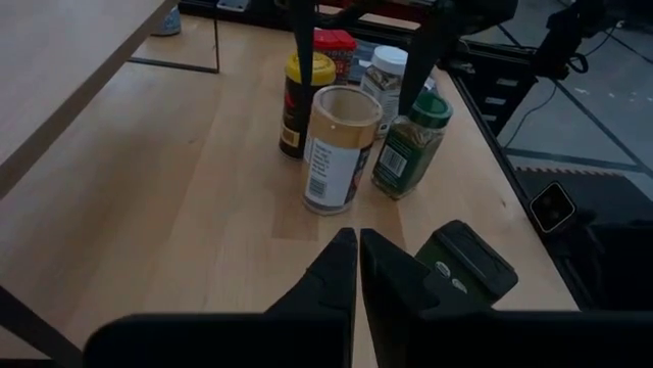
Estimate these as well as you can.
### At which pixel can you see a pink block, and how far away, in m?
pink block not visible

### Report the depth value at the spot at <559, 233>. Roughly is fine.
approx. 0.34m

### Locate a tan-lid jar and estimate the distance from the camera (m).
<337, 148>, 0.27m

